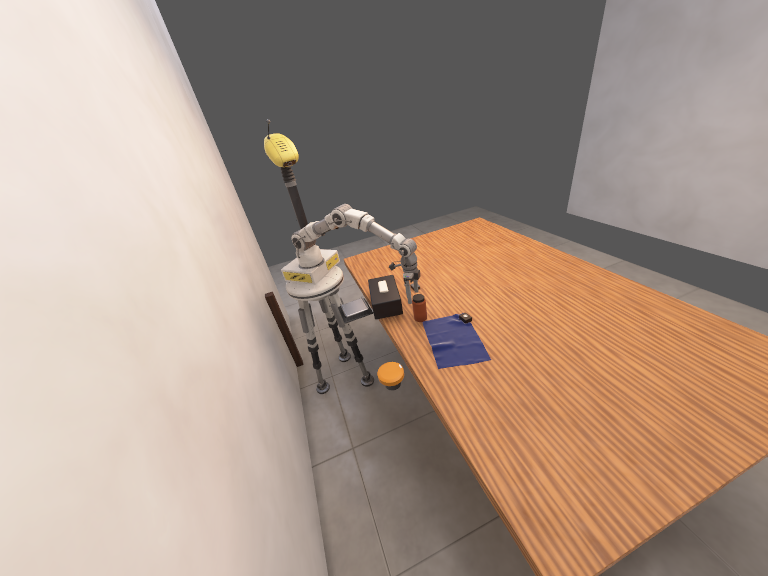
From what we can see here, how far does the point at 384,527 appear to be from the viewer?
1354 millimetres

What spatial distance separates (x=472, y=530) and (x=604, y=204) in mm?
3804

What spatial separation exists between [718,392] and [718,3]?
3.232 m

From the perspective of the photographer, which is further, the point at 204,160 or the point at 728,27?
the point at 728,27

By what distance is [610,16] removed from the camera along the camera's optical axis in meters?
2.867

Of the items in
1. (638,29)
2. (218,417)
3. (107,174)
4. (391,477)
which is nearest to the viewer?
(107,174)

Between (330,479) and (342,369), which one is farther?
(342,369)

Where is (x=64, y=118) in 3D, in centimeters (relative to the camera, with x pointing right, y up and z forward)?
(-60.3, 32.0, 54.4)

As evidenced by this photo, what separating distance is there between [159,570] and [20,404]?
12.15 inches

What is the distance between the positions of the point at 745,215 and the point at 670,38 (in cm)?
166.9

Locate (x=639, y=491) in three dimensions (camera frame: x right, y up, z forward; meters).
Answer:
(0.647, -0.515, 0.730)

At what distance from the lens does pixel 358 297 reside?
3.035 m

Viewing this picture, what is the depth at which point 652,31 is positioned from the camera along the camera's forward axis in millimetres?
2618

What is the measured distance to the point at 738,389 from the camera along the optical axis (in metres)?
0.903

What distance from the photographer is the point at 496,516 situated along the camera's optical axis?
1323 mm

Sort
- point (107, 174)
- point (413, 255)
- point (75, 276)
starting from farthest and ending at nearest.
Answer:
point (413, 255) → point (107, 174) → point (75, 276)

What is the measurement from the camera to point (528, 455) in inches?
33.03

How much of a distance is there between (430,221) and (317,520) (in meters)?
3.970

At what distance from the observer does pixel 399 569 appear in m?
1.224

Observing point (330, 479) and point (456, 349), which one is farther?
point (330, 479)

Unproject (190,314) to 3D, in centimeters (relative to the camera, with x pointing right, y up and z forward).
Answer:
(-52.8, -7.2, 78.6)

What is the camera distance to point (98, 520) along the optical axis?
0.355 m

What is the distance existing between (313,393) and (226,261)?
1.179m
